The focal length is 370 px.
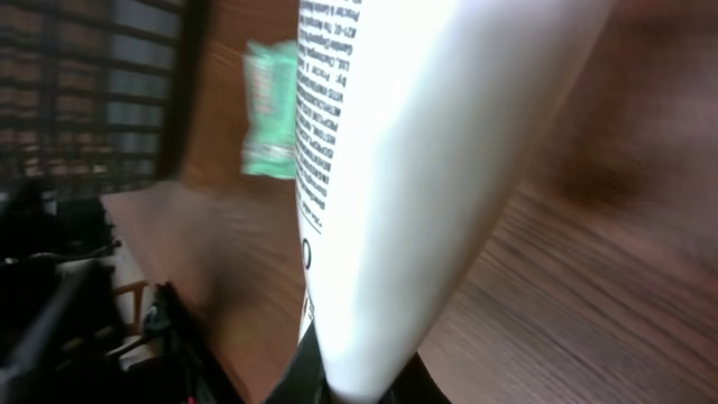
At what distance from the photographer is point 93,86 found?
390 millimetres

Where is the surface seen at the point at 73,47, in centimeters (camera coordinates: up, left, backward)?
(15.2, 28.2, -36.0)

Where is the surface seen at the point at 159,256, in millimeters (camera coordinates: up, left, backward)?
(-90, 314, -581)

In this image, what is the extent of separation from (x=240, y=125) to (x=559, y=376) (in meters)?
0.366

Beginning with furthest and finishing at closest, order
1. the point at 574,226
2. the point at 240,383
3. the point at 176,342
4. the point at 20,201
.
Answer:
the point at 176,342, the point at 240,383, the point at 20,201, the point at 574,226

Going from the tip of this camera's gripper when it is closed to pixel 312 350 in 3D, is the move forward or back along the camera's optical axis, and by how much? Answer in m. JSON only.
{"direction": "back", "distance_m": 0.024}

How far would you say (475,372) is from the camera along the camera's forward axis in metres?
0.229

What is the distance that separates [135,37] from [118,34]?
0.016m

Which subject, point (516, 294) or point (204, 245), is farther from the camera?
point (204, 245)

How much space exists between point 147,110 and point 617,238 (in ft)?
1.588

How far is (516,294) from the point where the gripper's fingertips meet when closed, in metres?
0.150

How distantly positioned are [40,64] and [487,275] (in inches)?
17.44

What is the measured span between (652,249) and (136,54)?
0.485m

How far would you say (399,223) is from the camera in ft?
0.204

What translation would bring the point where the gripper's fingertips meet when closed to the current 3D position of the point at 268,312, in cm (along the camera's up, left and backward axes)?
(-8.2, 9.0, -28.4)

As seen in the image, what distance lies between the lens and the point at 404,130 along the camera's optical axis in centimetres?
5.9

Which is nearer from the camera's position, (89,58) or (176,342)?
(89,58)

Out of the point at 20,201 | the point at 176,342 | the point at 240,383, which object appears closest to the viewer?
the point at 20,201

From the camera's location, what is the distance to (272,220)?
37.1 cm

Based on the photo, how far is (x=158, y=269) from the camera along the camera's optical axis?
586 mm

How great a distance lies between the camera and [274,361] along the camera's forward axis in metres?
0.375

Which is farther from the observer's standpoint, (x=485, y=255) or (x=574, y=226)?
(x=485, y=255)

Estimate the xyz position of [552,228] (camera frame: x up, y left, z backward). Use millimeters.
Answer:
(-15, -107, -197)

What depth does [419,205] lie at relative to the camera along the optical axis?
0.061 m

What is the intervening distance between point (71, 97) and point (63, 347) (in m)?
0.266

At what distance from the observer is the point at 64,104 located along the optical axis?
381mm

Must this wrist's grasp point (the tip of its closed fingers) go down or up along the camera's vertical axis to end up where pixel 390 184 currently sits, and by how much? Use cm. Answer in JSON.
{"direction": "up", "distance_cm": 3.7}
